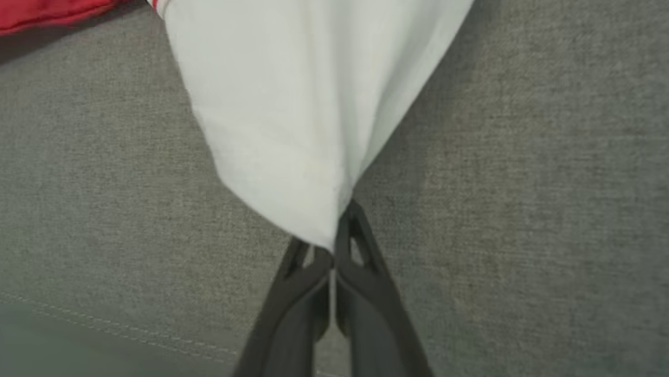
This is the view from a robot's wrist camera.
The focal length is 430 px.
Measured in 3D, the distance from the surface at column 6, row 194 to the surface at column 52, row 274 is 5.8 centimetres.
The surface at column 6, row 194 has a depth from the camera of 21.4 centimetres.
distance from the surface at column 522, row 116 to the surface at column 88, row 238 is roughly 17.5 centimetres
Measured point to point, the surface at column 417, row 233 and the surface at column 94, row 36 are 17.3 centimetres apart.
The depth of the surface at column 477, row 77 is 11.6 centimetres.
